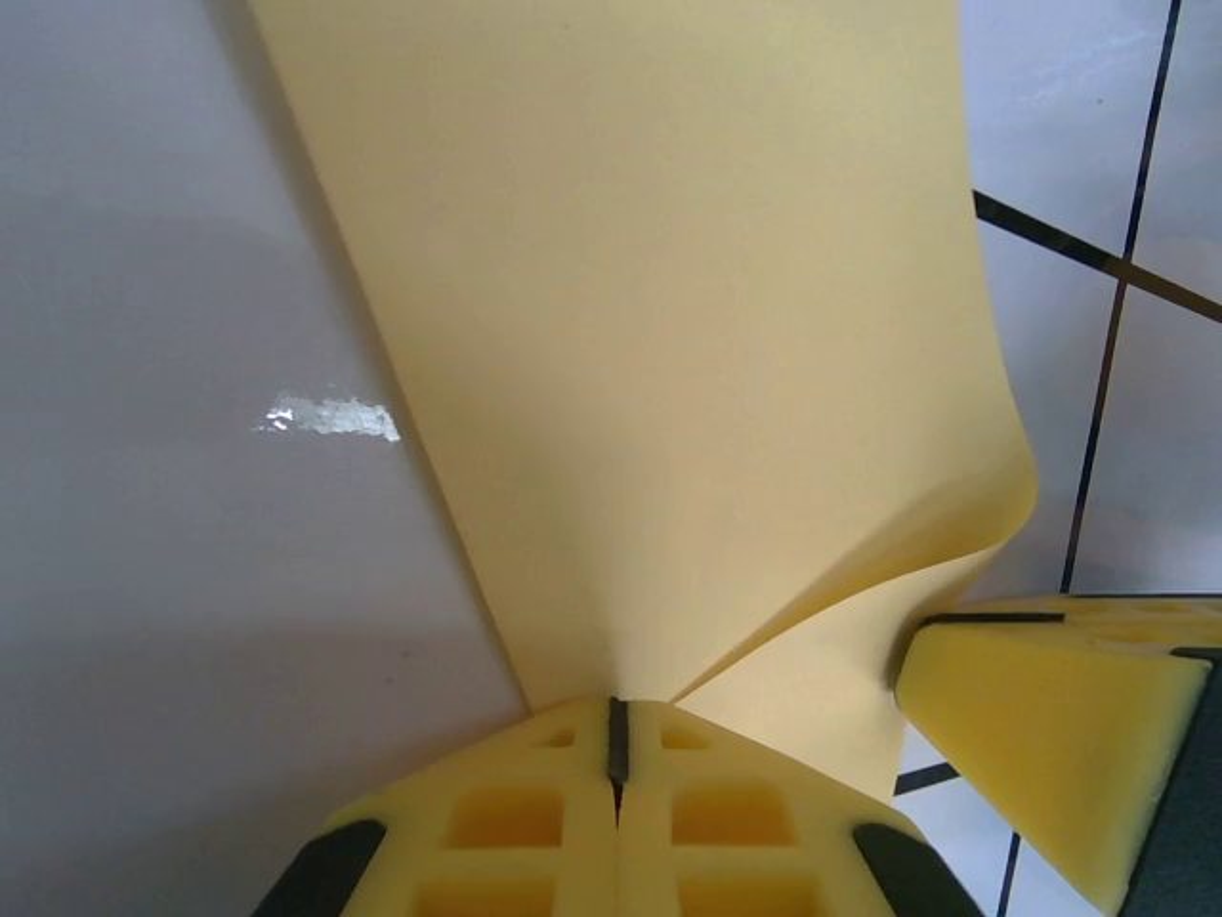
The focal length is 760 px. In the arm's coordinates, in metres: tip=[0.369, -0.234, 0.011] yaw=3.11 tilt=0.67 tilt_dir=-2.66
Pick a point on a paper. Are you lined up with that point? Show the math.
Paper: pixel (667, 289)
Spot straight below the gripper: (607, 729)
Gap right in the image ≈ 0.008 m
Gap up in the image ≈ 0.055 m
Image right, in the arm's axes = (cos(yaw), sin(yaw)) = (cos(3.11), sin(3.11)) = (-1.000, 0.032)
Image up, in the arm's axes = (-sin(yaw), cos(yaw)) = (-0.032, -1.000)
Move = gap right * image right + gap up * image up = 0.008 * (-1.000, 0.032) + 0.055 * (-0.032, -1.000) = (-0.010, -0.055) m
New position = tip + move = (0.369, -0.234) + (-0.010, -0.055) = (0.359, -0.289) m
Distance to move = sqrt((-0.010)^2 + (-0.055)^2) = 0.056 m
Lined up (within 0.02 m)? 0.056 >= 0.02, so no
